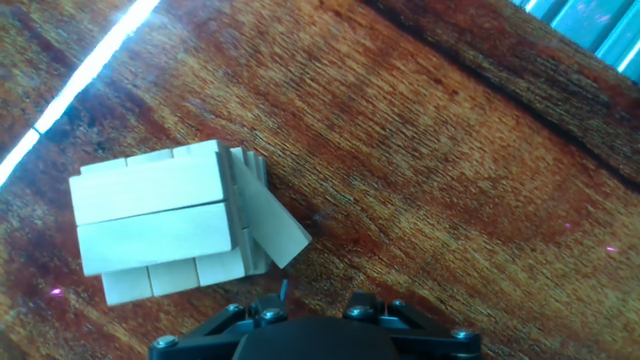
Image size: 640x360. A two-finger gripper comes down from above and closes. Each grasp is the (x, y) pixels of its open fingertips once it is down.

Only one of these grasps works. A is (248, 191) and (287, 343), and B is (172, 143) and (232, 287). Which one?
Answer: B

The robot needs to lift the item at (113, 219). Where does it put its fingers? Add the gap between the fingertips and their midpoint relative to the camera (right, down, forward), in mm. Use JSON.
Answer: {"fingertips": [[188, 138], [217, 291]], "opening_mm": 90, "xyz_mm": [-69, 22, 261]}

